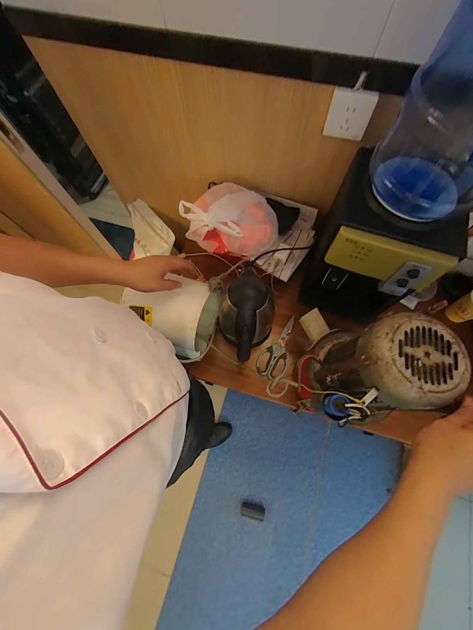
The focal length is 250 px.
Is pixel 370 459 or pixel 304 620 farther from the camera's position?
pixel 370 459

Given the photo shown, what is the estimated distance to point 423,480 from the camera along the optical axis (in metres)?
0.300

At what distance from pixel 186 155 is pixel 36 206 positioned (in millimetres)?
1141

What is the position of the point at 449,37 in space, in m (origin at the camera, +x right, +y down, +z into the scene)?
(0.269, -0.351, 0.319)

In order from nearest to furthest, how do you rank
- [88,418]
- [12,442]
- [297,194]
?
[12,442]
[88,418]
[297,194]

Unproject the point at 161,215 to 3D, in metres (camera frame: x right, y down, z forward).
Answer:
(-0.316, -0.419, 1.064)

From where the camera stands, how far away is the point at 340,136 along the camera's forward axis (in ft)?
1.851

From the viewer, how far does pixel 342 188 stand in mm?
627

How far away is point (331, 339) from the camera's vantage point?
62.4cm

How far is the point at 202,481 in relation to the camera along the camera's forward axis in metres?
1.307

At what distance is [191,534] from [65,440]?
56.73 inches

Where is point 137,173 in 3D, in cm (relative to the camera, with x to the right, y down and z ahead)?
(-36.4, -51.9, 92.4)

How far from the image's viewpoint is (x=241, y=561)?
1.183 metres

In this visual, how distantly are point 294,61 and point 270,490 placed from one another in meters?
1.582

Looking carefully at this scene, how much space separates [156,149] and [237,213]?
1.331ft

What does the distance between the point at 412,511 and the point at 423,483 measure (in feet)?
0.117

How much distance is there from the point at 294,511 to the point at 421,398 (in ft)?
3.994

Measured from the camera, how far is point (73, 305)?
283 mm

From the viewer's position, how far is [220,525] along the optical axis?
1.234m

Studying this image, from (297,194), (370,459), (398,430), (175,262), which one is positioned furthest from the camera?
(370,459)

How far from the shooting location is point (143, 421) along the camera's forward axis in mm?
265

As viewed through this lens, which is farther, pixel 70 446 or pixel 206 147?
pixel 206 147
